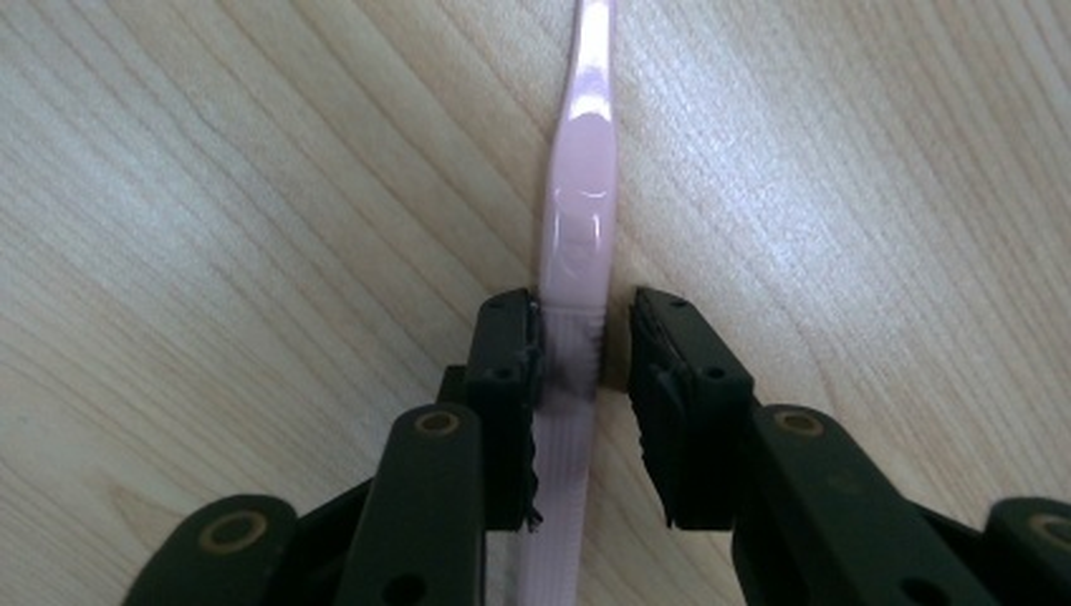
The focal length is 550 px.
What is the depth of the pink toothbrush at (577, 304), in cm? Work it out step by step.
Physical size ~ 1.0 cm
Opposite edges: (542, 301), (605, 307)
Apparent size = sqrt((605 - 542)**2 + (307 - 301)**2) = 63 px
Depth = focal length * physical size / apparent size = 550 * 1.0 / 63 = 8.7 cm
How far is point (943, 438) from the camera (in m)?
0.11
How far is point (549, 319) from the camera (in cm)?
8.9
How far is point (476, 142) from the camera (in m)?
0.10
